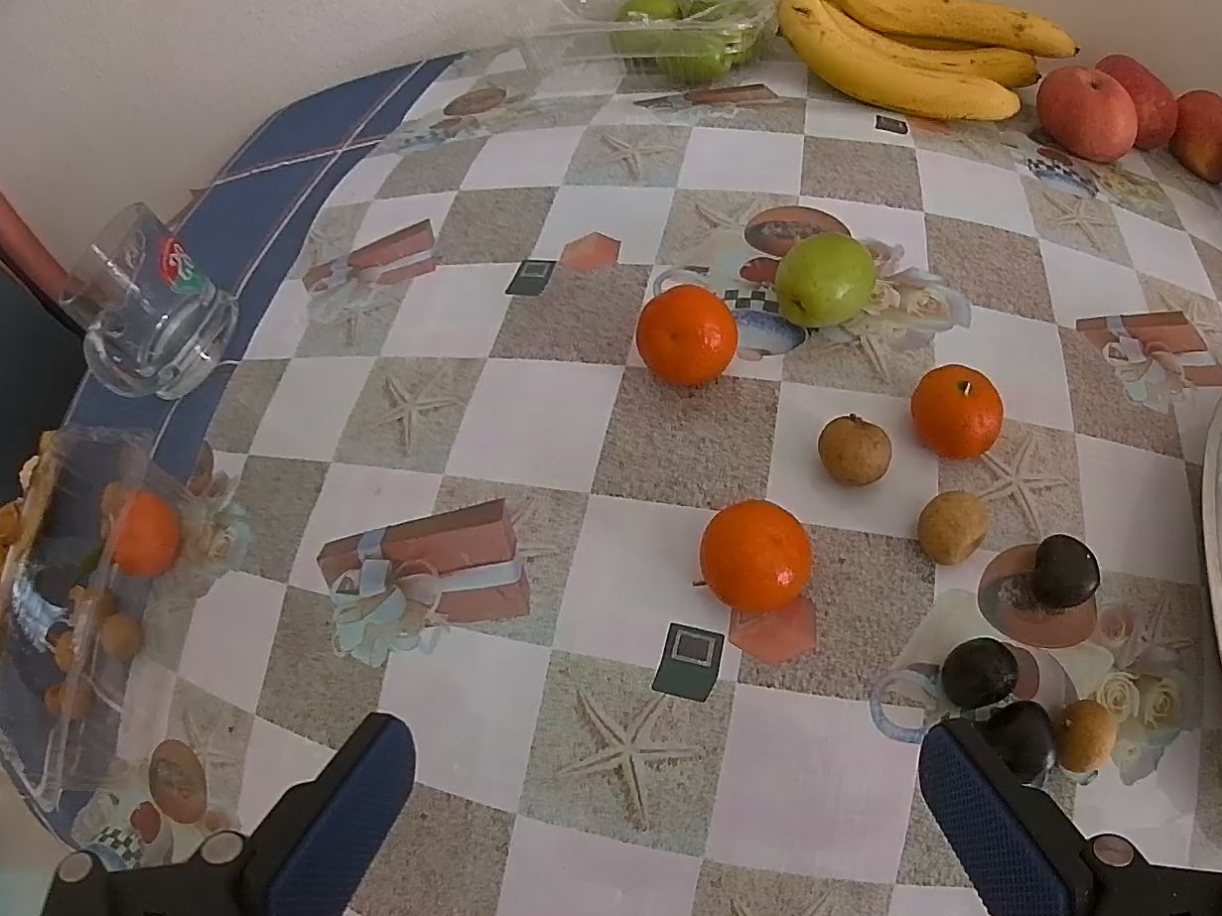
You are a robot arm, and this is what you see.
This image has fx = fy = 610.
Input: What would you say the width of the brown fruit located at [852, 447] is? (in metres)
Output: 0.027
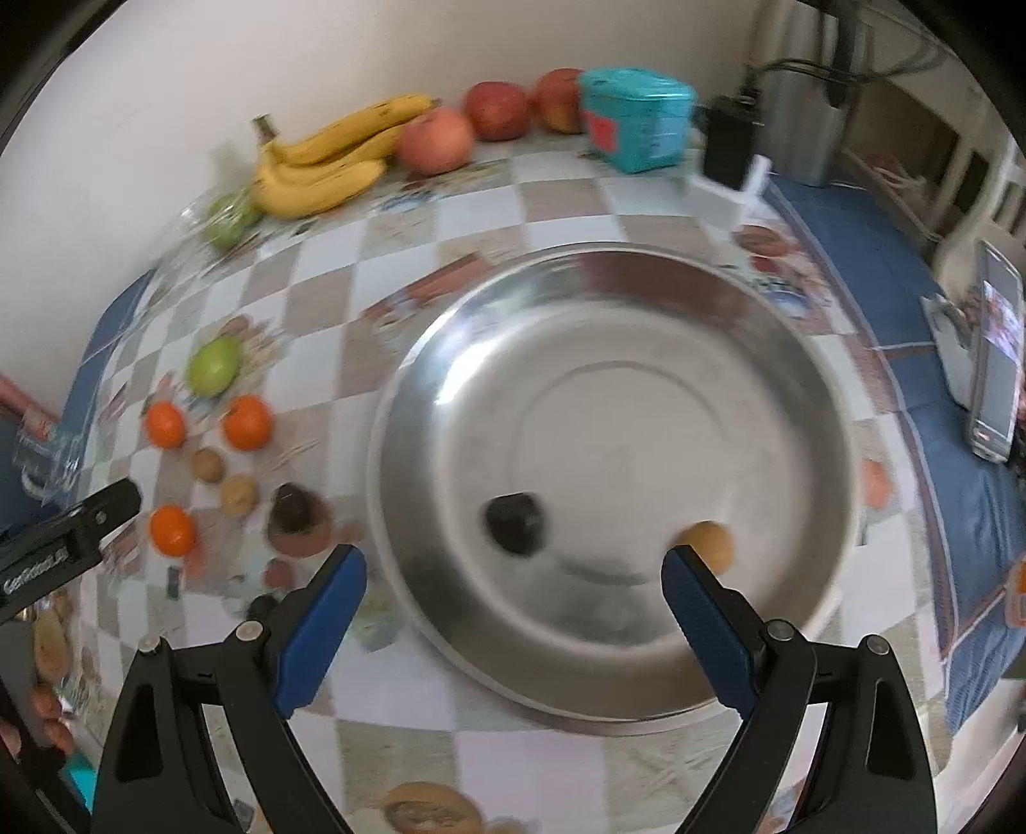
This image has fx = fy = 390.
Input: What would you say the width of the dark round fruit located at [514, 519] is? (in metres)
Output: 0.024
